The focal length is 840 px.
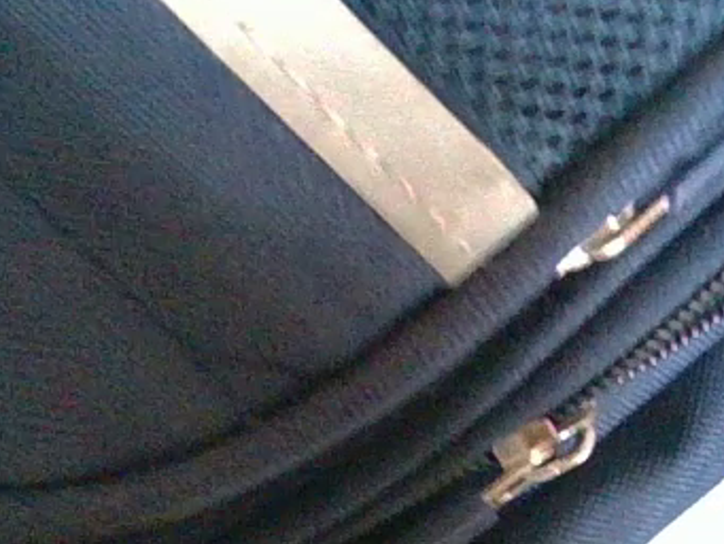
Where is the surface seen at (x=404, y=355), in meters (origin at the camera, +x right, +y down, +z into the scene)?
(0.004, 0.008, 0.079)

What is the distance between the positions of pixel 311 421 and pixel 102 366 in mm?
20

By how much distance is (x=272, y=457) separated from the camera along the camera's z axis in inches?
3.17

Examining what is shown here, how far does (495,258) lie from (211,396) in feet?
0.099

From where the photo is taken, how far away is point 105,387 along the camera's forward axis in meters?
0.080

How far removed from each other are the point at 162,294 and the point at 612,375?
47 mm

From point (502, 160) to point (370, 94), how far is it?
13mm

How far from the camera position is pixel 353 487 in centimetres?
8.6

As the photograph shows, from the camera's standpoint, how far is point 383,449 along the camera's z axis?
8.6cm

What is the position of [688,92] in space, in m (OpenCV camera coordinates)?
(0.030, -0.016, 0.077)

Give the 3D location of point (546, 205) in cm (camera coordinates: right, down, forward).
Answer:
(1.7, -0.6, 7.7)

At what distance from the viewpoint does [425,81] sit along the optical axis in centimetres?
7.4

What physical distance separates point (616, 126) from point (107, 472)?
0.190 feet

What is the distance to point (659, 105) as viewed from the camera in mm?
76

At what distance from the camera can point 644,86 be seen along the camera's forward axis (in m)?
0.076

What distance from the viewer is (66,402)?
3.13 inches

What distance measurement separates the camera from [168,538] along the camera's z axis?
0.086 metres
